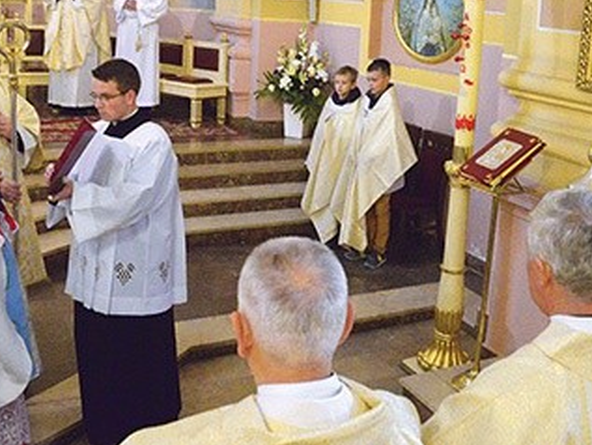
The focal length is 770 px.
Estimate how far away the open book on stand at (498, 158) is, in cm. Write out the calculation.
Edge pixels: (475, 183), (529, 133)
Actual size ~ 33.0 cm
Size in the image = sqrt((529 - 475)**2 + (183 - 133)**2) = 74 px
Depth = focal length * actual size / size in the image = 770 * 33.0 / 74 = 343.4 cm
